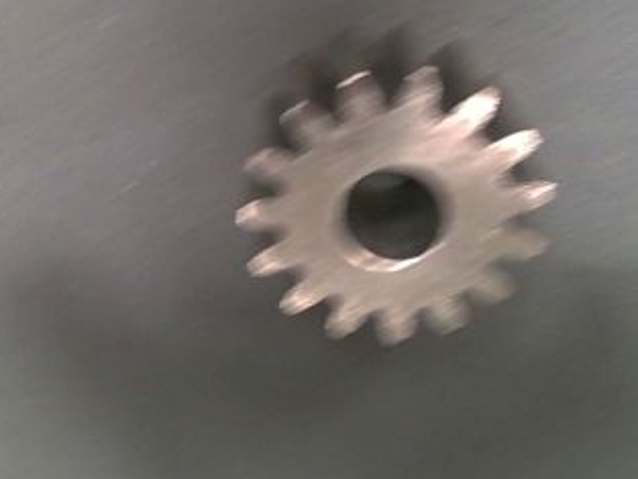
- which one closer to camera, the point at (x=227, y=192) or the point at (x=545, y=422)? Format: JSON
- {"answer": "point at (x=227, y=192)"}
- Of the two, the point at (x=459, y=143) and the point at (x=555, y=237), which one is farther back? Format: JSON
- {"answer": "point at (x=555, y=237)"}
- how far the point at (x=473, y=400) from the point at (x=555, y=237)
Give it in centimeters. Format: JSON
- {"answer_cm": 3.7}
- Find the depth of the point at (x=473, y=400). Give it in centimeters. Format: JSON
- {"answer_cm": 15.7}
